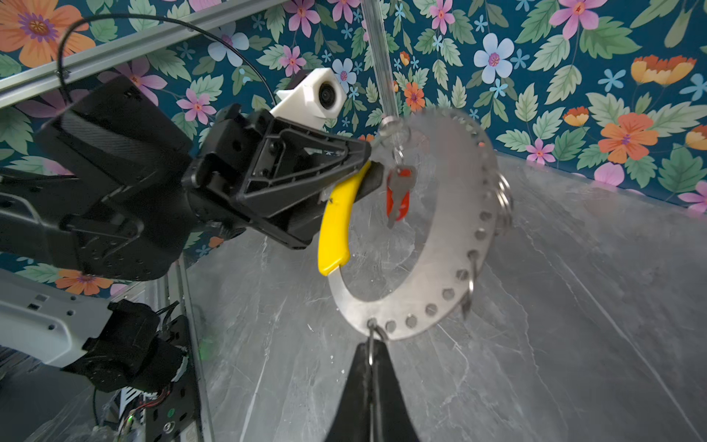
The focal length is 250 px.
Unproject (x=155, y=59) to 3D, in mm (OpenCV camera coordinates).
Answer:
(-422, -280, 484)

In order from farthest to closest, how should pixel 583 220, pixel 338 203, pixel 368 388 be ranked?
1. pixel 583 220
2. pixel 338 203
3. pixel 368 388

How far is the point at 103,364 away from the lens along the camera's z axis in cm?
31.3

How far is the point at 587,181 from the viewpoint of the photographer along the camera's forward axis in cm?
47.9

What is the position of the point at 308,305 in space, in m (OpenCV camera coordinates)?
(-0.110, 0.153, 0.439)

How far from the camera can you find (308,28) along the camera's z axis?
62.5 cm

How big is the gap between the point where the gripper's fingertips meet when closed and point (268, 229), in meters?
0.12

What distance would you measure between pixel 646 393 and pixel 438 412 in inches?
8.57

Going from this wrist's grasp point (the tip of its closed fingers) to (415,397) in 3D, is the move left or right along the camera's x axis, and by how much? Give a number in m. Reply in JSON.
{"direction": "right", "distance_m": 0.056}

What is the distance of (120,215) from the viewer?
0.18m

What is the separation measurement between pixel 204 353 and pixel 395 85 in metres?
0.80

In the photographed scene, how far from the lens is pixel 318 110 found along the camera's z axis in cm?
21.2

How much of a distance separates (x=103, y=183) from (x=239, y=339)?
351 mm

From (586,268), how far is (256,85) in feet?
2.44

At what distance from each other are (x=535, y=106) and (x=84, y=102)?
0.63 metres

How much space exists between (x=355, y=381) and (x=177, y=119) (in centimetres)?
67.4

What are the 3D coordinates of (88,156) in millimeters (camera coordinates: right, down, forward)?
(-175, -33, 153)

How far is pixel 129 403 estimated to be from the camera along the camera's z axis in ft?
1.26

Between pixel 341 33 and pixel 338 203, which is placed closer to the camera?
pixel 338 203

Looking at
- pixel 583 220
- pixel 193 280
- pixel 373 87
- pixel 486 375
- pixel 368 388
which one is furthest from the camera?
pixel 373 87

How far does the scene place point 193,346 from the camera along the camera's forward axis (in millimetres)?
441

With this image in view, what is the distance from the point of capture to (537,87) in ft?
1.59

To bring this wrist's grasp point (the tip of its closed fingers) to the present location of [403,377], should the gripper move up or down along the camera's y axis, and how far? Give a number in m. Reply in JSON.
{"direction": "down", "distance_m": 0.154}

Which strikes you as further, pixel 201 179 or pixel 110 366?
pixel 110 366

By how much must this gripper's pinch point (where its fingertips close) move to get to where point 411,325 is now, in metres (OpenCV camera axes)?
(0.017, -0.010, 0.001)

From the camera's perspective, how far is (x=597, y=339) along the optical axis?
30.3cm

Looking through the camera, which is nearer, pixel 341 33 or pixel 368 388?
pixel 368 388
